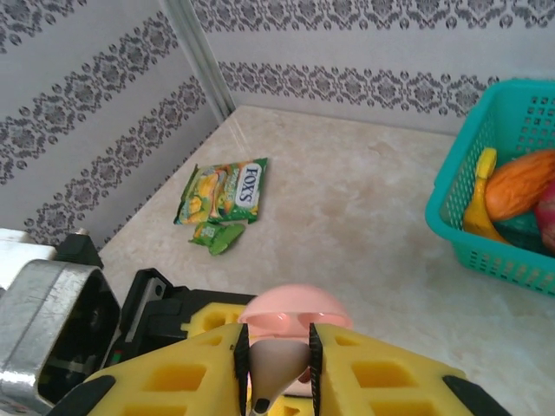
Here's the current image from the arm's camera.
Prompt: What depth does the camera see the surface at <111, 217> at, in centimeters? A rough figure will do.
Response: Approx. 67 cm

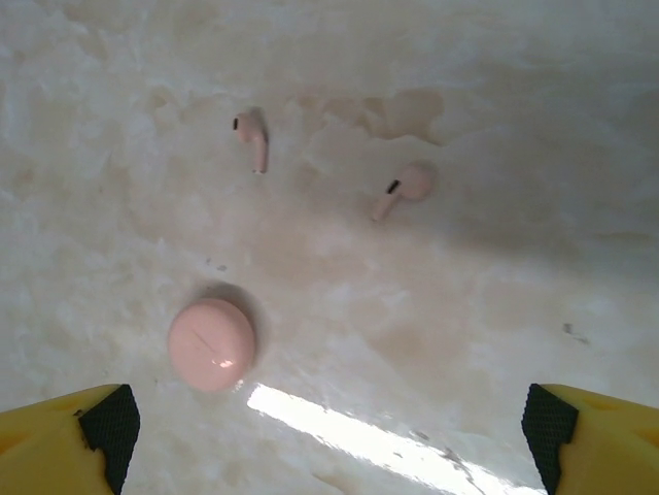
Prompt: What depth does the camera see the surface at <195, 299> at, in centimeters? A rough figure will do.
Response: Approx. 23 cm

